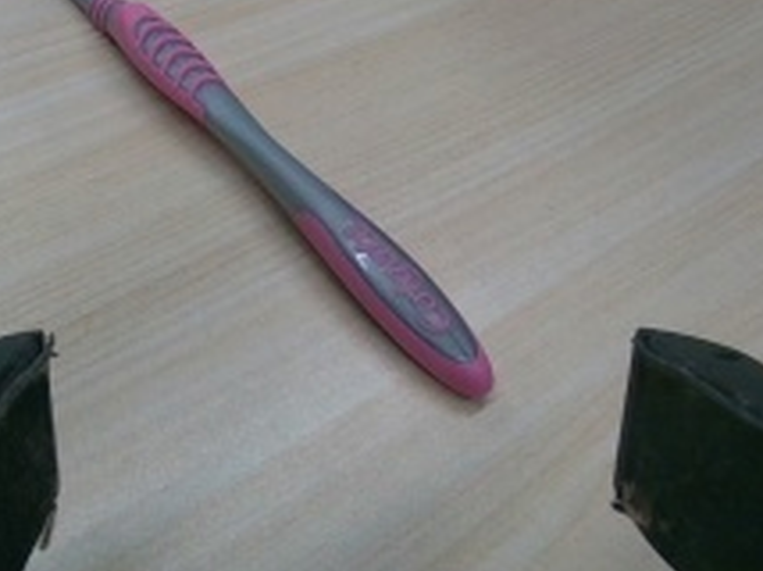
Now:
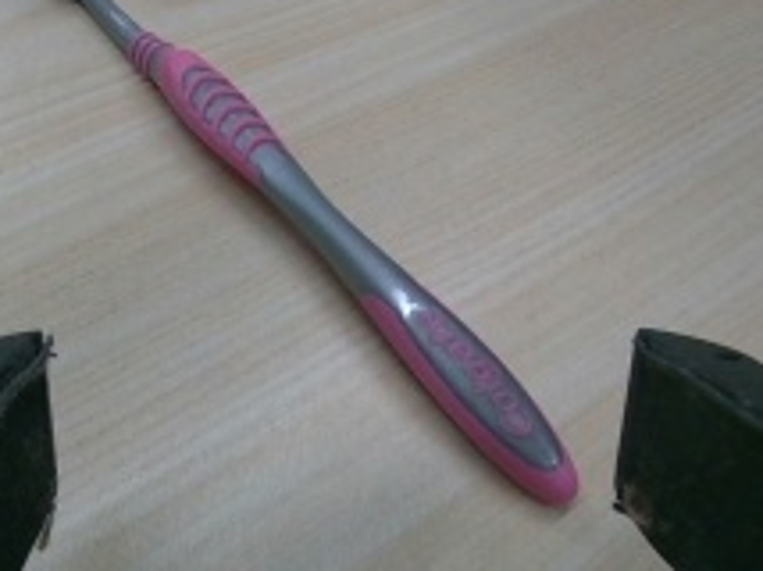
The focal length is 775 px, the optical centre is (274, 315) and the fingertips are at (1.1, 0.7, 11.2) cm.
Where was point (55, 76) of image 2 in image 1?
[18, 32]
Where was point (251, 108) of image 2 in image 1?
[198, 54]
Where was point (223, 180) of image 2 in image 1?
[173, 121]
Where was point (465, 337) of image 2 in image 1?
[389, 247]
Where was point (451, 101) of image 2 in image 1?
[389, 58]
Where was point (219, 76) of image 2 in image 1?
[168, 26]
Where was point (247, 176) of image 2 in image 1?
[193, 114]
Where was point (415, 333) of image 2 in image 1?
[343, 245]
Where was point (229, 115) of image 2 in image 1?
[177, 60]
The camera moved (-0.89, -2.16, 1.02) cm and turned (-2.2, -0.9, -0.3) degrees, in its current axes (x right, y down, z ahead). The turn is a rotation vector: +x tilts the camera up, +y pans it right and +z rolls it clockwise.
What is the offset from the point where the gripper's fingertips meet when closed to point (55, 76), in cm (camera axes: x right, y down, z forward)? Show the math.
Same point in image 1: (18, 32)
Lens distortion: small
With the camera's turn undone = (18, 32) rotated by (2.2, 0.9, 0.3) degrees = (29, -2)
Parallax in y = -2 - 76 = -78 px
Pixels from centre = -2 - 315 = -317 px
Depth = (focal length * move down - pixels from centre * move ahead) / parallax = (775 * (-2.16) - (-317) * 1.02) / (-78) = (-1674 - (-323.34)) / (-78) = -1350.66 / (-78) = 17.3 cm
Right of the camera = (x - centre x) * depth / focal length = (55 - 274) * 17.3 / 775 = -4.9 cm
Down from the camera = (y - centre y) * depth / focal length = (76 - 315) * 17.3 / 775 = -5.3 cm
From the fingertips = (right, down, depth) - fingertips = (-4.9, -5.3, 17.3) - (1.1, 0.7, 11.2) = (-6.0, -6.0, 6.1) cm
Is that point where the fingertips would close? no
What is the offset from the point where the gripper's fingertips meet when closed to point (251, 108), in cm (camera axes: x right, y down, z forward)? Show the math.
Same point in image 1: (198, 54)
Lens distortion: small
With the camera's turn undone = (198, 54) rotated by (2.2, 0.9, 0.3) degrees = (211, 20)
Parallax in y = 20 - 108 = -88 px
Pixels from centre = 20 - 315 = -295 px
Depth = (focal length * move down - pixels from centre * move ahead) / parallax = (775 * (-2.16) - (-295) * 1.02) / (-88) = (-1674 - (-300.9)) / (-88) = -1373.1 / (-88) = 15.6 cm
Right of the camera = (x - centre x) * depth / focal length = (251 - 274) * 15.6 / 775 = -0.5 cm
Down from the camera = (y - centre y) * depth / focal length = (108 - 315) * 15.6 / 775 = -4.2 cm
From the fingertips = (right, down, depth) - fingertips = (-0.5, -4.2, 15.6) - (1.1, 0.7, 11.2) = (-1.6, -4.9, 4.4) cm
Is that point where the fingertips would close? no
